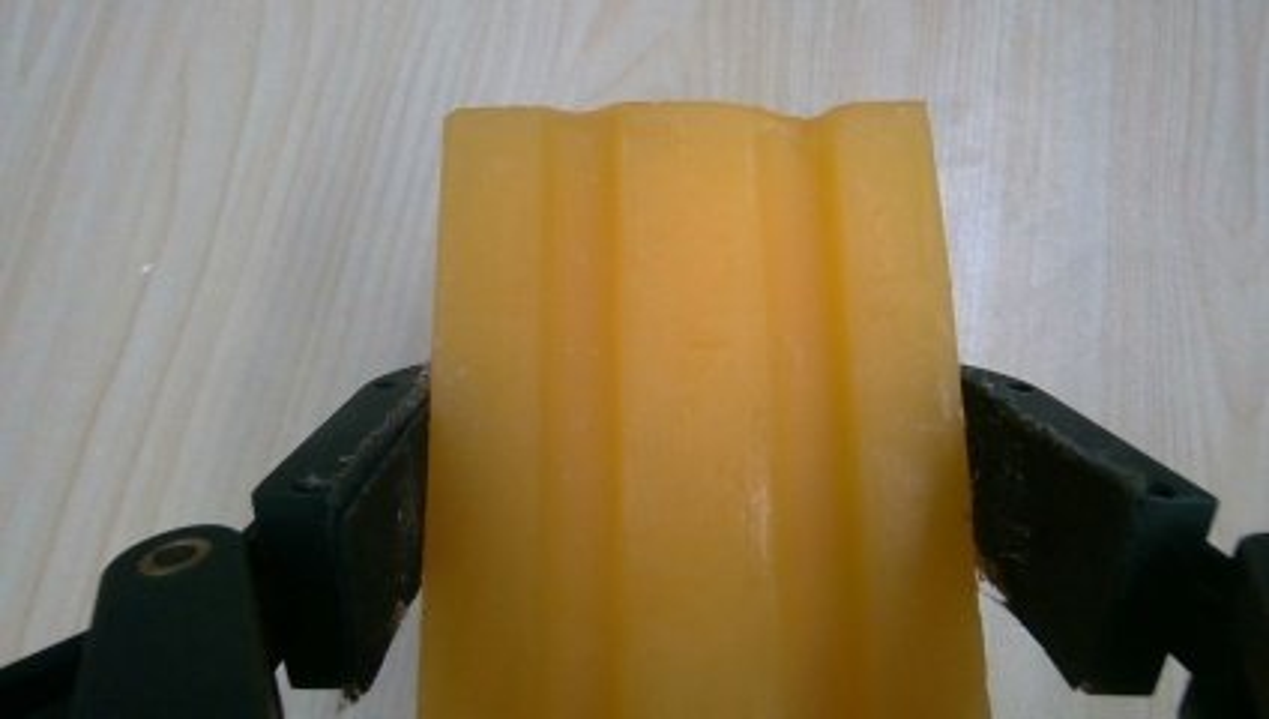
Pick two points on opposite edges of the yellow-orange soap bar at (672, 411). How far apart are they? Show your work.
Physical size ≈ 6.5 cm
Edges: (432, 411), (959, 411)
Size in pixels = 959 − 432 = 527 px
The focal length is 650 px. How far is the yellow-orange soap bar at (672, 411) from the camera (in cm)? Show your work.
Distance = focal length × physical size ÷ size in pixels = 650 × 6.5 ÷ 527 = 8.0 cm
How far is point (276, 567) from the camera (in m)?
0.065
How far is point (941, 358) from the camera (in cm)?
8.0
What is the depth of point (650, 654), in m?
0.073
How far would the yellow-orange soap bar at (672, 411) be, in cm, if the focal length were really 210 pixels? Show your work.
Distance = focal length × physical size ÷ size in pixels = 210 × 6.5 ÷ 527 = 2.6 cm
